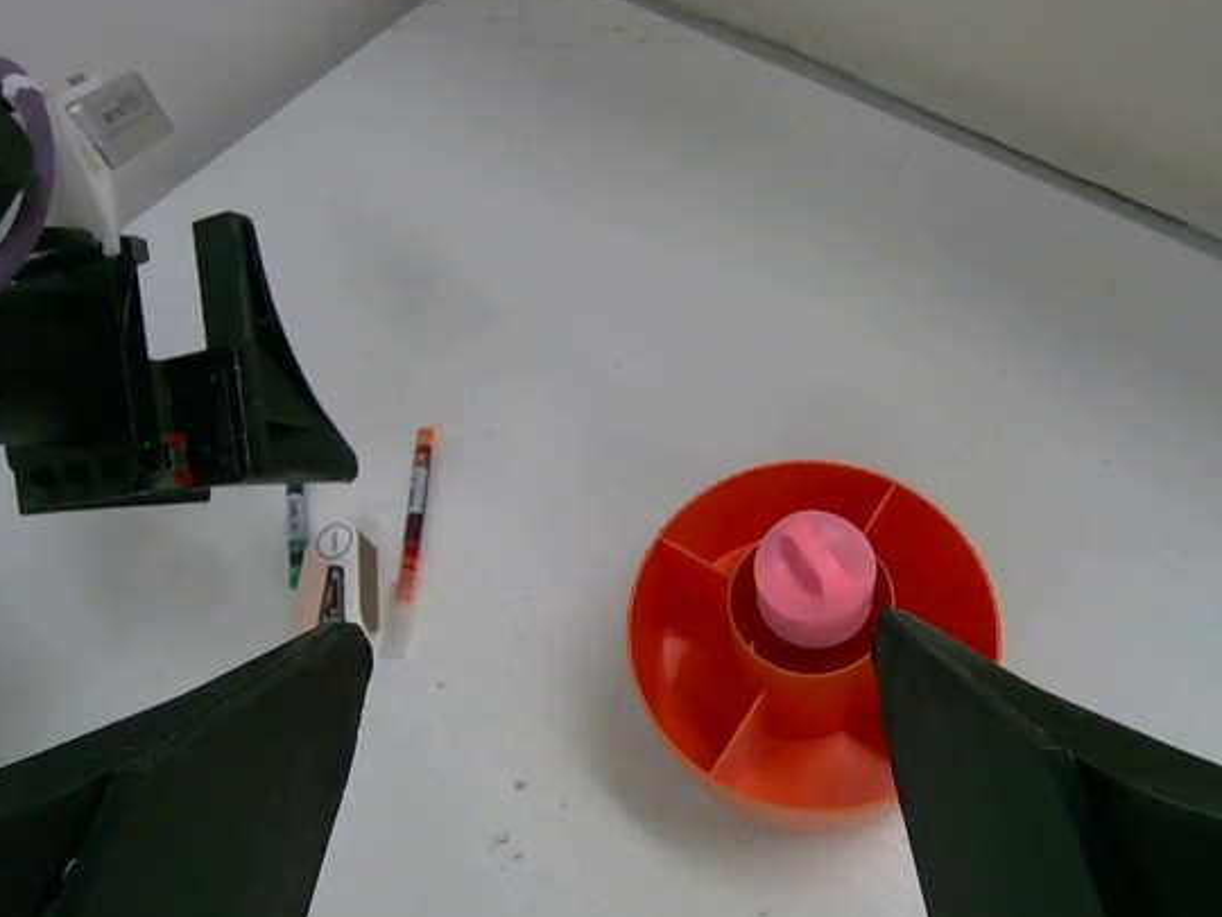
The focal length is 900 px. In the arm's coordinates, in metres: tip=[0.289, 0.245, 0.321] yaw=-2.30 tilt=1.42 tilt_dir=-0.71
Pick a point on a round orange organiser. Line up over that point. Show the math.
Round orange organiser: at (768, 712)
Spot straight below the gripper: (723, 900)
Gap right in the picture ~ 0.025 m
Gap up in the picture ~ 0.059 m
Picture right, in the arm's axes = (cos(yaw), sin(yaw)) = (cos(-2.30), sin(-2.30)) = (-0.666, -0.746)
Picture up, in the arm's axes = (-sin(yaw), cos(yaw)) = (0.746, -0.666)
Move = gap right * picture right + gap up * picture up = 0.025 * (-0.666, -0.746) + 0.059 * (0.746, -0.666) = (0.027, -0.058) m
Target = tip + move = (0.289, 0.245) + (0.027, -0.058) = (0.316, 0.187) m
Length of the move = sqrt(0.027**2 + (-0.058)**2) = 0.064 m
Lined up before moving (within 0.02 m)? 0.064 >= 0.02, so no
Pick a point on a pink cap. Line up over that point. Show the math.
Pink cap: at (813, 558)
Spot straight below the gripper: (723, 900)
Gap right in the picture ~ 0.044 m
Gap up in the picture ~ 0.083 m
Picture right, in the arm's axes = (cos(yaw), sin(yaw)) = (cos(-2.30), sin(-2.30)) = (-0.666, -0.746)
Picture up, in the arm's axes = (-sin(yaw), cos(yaw)) = (0.746, -0.666)
Move = gap right * picture right + gap up * picture up = 0.044 * (-0.666, -0.746) + 0.083 * (0.746, -0.666) = (0.033, -0.088) m
Target = tip + move = (0.289, 0.245) + (0.033, -0.088) = (0.322, 0.157) m
Length of the move = sqrt(0.033**2 + (-0.088)**2) = 0.094 m
Lined up before moving (within 0.02 m)? 0.094 >= 0.02, so no
